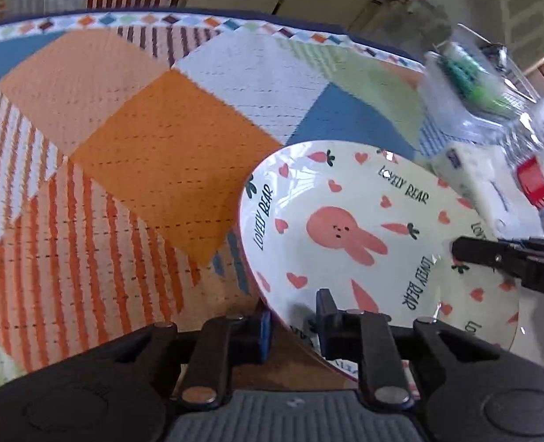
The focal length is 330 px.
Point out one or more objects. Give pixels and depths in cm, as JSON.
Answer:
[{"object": "tablecloth", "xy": [112, 137], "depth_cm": 21.1}]

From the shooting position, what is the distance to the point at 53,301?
0.156 m

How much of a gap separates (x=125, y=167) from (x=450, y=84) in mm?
365

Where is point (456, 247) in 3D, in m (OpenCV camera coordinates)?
(0.122, 0.017, 0.193)

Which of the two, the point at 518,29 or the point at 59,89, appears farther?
the point at 518,29

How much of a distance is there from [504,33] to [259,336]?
2.337 metres

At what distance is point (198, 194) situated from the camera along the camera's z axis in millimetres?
219

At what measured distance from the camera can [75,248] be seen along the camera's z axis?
0.569 feet

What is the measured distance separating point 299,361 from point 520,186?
1.017 feet

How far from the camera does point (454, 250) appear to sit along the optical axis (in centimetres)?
19.3

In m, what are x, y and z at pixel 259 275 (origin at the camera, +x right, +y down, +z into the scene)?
(-0.006, 0.025, 0.147)

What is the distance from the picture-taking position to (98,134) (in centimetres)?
20.8

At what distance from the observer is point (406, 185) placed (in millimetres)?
213

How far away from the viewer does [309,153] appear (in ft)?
0.665

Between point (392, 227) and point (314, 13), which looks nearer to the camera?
point (392, 227)

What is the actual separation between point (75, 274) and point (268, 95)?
0.711 feet

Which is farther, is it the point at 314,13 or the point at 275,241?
the point at 314,13

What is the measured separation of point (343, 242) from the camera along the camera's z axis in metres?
0.191
